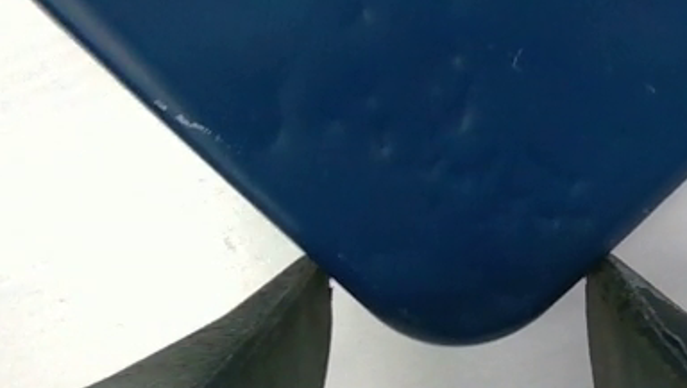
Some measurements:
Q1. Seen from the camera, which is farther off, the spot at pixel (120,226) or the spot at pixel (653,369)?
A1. the spot at pixel (120,226)

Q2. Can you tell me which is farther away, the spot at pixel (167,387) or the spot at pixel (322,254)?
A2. the spot at pixel (322,254)

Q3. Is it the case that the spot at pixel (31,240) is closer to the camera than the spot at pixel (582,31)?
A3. nope

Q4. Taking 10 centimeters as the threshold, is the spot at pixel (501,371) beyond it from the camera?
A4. yep

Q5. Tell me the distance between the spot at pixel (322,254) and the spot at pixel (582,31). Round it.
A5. about 6 centimeters

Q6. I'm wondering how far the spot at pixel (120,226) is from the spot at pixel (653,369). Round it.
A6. about 14 centimeters

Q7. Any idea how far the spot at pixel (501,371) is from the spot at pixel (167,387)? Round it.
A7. about 13 centimeters

